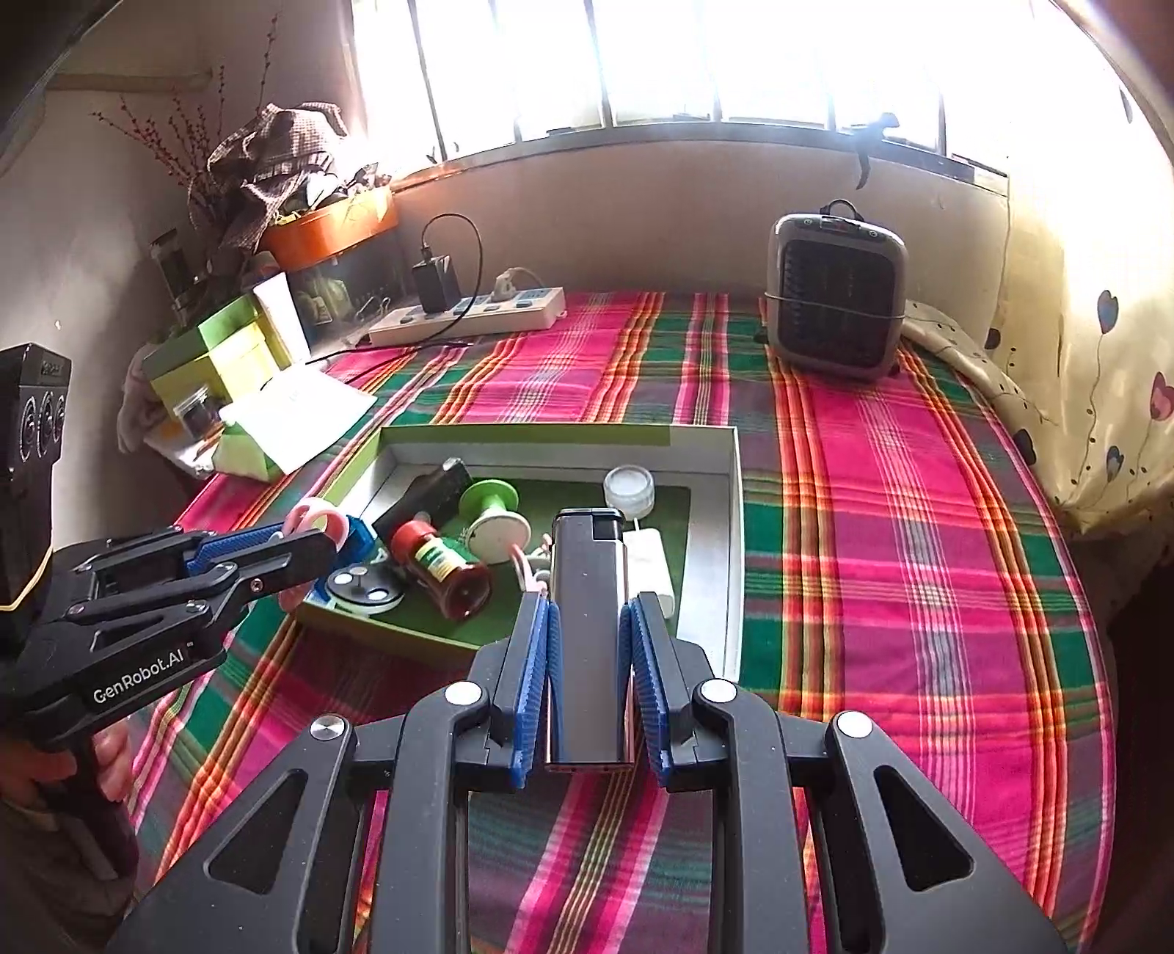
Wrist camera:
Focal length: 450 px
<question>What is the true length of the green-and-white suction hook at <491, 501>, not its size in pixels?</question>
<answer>Best guess, 0.045 meters.</answer>
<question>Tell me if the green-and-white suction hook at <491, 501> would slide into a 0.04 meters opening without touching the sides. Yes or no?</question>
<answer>yes</answer>
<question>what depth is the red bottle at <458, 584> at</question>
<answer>Looks like 0.198 meters.</answer>
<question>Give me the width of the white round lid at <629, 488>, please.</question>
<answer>About 0.026 meters.</answer>
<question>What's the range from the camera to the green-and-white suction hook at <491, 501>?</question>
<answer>0.239 meters or so.</answer>
